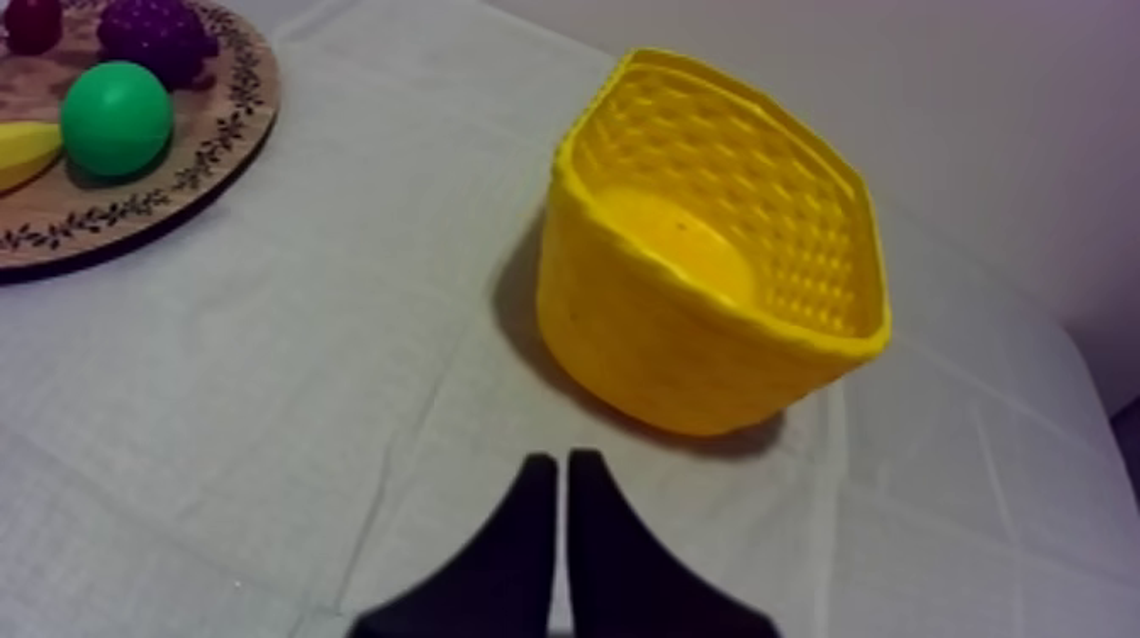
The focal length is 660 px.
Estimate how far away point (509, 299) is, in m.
0.354
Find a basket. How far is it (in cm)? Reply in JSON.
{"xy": [713, 255], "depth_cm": 43.6}
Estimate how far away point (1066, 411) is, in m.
0.532
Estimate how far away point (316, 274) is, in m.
0.321
